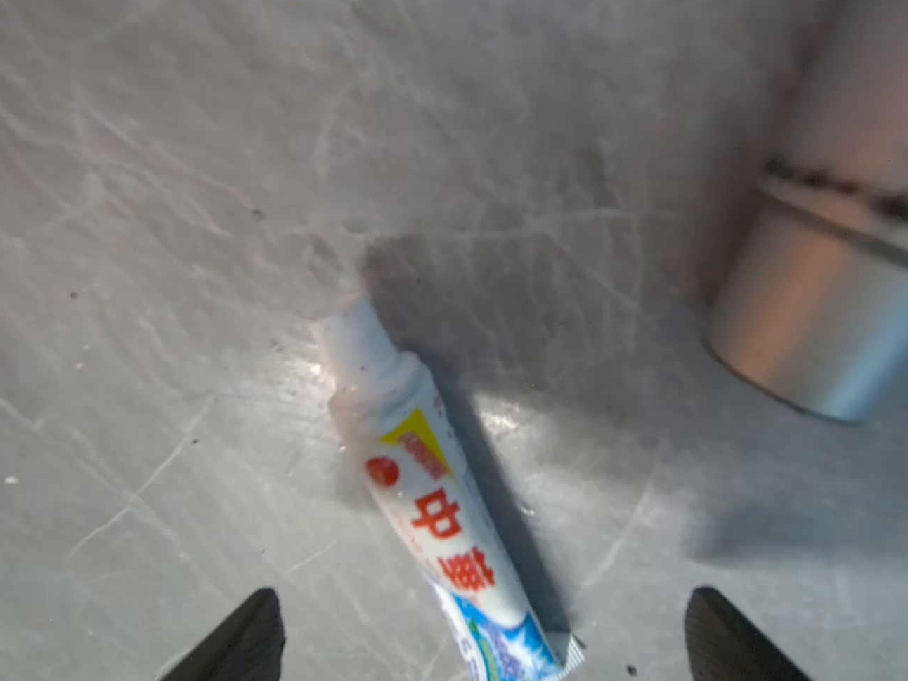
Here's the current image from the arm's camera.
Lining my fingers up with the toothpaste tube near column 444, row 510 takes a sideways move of 8 millimeters to the left.
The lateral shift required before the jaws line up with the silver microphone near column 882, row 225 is 44 millimeters to the right.
